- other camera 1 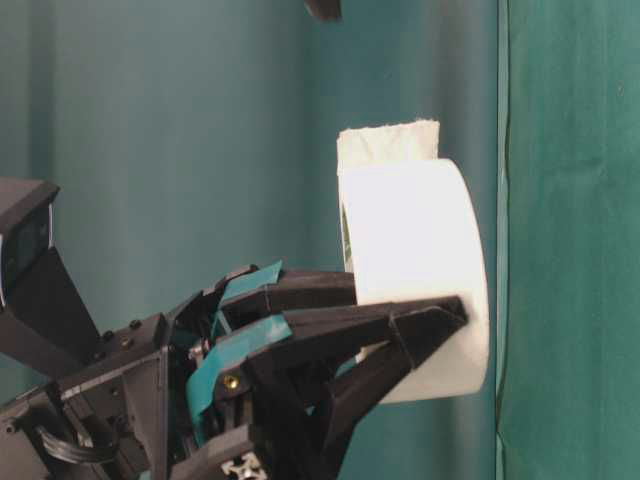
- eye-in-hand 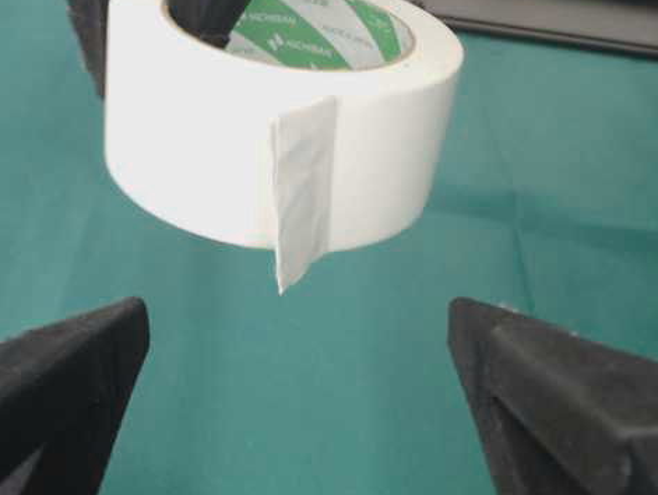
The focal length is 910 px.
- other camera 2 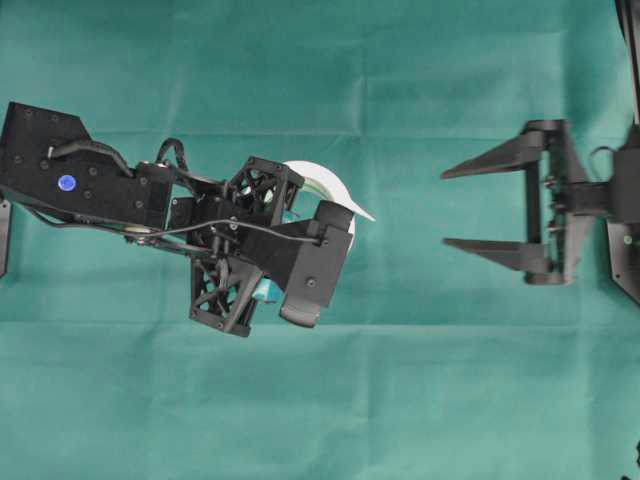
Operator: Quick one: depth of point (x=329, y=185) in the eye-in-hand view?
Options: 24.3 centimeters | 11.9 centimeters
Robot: 24.3 centimeters
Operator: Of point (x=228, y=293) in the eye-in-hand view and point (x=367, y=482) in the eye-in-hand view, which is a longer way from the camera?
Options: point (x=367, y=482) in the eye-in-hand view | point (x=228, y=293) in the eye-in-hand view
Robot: point (x=228, y=293) in the eye-in-hand view
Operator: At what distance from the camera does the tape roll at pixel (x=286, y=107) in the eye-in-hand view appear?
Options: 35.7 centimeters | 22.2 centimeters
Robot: 22.2 centimeters
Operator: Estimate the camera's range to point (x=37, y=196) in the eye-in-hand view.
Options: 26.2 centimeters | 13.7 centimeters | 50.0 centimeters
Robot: 50.0 centimeters
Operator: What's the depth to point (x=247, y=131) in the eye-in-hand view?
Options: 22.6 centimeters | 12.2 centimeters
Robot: 22.6 centimeters
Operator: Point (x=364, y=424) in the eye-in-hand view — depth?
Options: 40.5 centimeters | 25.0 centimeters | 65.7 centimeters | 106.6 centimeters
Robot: 40.5 centimeters
